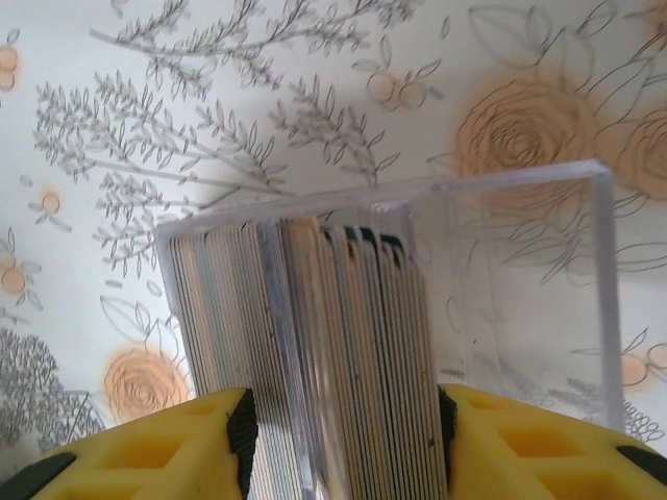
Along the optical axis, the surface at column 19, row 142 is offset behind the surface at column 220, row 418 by 9.2 centimetres.
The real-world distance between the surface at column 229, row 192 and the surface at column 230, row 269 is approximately 6.5 centimetres.
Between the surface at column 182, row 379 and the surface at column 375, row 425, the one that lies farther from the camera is the surface at column 182, row 379.
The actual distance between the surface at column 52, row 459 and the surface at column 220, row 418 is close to 2.5 centimetres.
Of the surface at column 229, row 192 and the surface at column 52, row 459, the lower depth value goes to the surface at column 52, row 459.
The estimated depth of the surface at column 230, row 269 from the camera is 9.1 centimetres.
